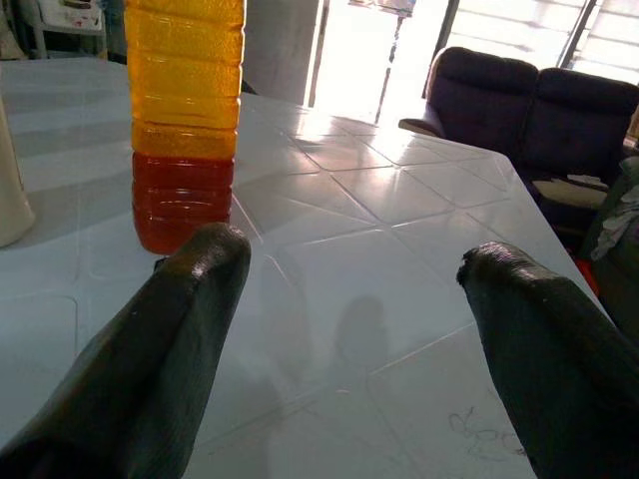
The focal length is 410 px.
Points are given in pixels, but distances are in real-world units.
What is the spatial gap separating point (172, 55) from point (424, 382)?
0.192 meters

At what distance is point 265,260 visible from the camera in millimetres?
246

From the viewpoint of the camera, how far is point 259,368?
0.172 meters

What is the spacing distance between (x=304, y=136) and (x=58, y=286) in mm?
376

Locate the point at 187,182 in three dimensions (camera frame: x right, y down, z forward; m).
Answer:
(-0.072, -0.029, 0.217)

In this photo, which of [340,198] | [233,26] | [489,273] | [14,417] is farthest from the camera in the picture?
[340,198]

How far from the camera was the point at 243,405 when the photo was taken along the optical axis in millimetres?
155

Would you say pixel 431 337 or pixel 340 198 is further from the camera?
pixel 340 198

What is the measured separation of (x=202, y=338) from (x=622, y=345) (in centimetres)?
6.8

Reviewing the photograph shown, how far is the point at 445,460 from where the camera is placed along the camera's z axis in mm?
151

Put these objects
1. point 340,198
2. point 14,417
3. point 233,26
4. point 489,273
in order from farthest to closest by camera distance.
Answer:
point 340,198 → point 233,26 → point 14,417 → point 489,273

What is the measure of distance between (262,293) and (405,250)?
0.121 meters

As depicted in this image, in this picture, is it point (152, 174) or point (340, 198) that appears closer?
point (152, 174)

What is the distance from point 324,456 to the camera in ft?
0.470

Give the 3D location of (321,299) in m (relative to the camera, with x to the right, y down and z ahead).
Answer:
(0.001, 0.035, 0.222)

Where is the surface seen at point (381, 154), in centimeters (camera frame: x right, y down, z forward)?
(8.1, -10.7, 52.3)

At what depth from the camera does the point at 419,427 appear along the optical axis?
0.161 meters

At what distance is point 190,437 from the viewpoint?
0.232ft

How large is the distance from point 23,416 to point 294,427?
3.67 inches

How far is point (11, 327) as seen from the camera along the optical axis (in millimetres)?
167

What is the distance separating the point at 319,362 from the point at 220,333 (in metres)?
0.107

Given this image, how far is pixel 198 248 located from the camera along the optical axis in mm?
80

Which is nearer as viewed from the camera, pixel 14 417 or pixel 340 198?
pixel 14 417
